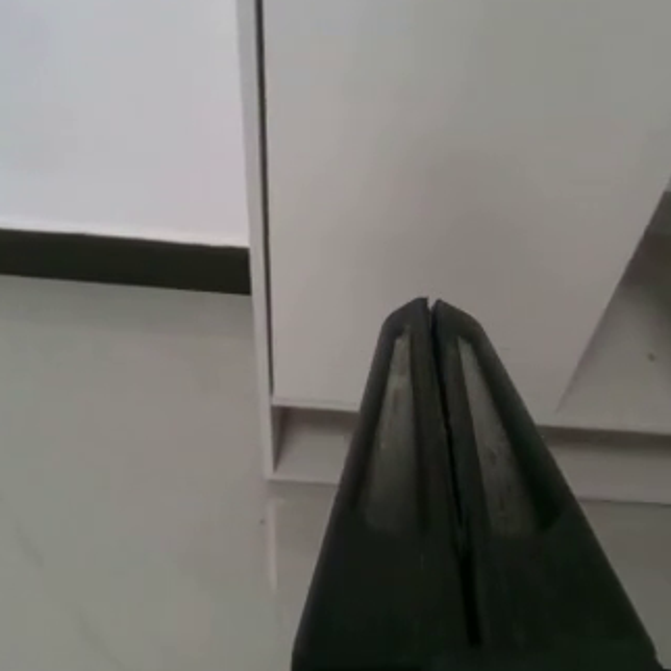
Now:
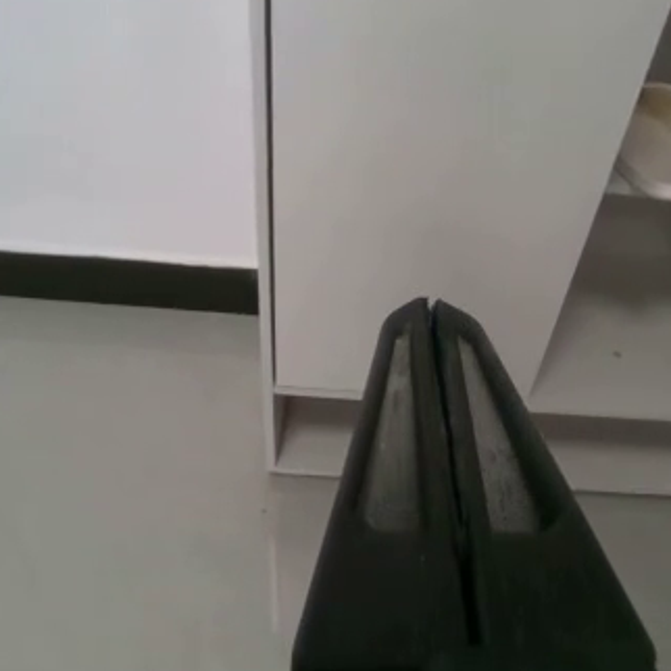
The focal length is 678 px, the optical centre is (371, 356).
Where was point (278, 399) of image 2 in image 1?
[275, 408]
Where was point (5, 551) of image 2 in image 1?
out of view
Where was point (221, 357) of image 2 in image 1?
[217, 345]
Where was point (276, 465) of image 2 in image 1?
[274, 473]
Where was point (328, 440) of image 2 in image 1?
[327, 447]
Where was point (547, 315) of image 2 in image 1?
[581, 327]
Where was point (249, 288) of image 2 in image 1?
[246, 269]
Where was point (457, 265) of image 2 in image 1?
[482, 273]
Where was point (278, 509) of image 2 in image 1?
[276, 519]
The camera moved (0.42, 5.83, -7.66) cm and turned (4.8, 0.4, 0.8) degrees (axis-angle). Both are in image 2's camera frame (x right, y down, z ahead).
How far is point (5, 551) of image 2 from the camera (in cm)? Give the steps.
Match in image 1: out of view, so can't triangulate
Depth by eye ≈ 71.7 cm
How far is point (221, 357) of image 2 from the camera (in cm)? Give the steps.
Match in image 1: (217, 345)
Lens distortion: small
Corrected for the turn = (217, 345) rotated by (-4.8, -0.4, -0.8) degrees = (212, 404)
Disparity in y = 404 − 357 = 47 px
Pixels from centre = 404 − 356 = 48 px
Depth = (focal length × move down − pixels from centre × move ahead) ÷ disparity = (678 × 5.83 − 48 × (-7.66)) ÷ 47 = (3952.74 − (-367.68)) ÷ 47 = 4320.42 ÷ 47 = 91.9 cm
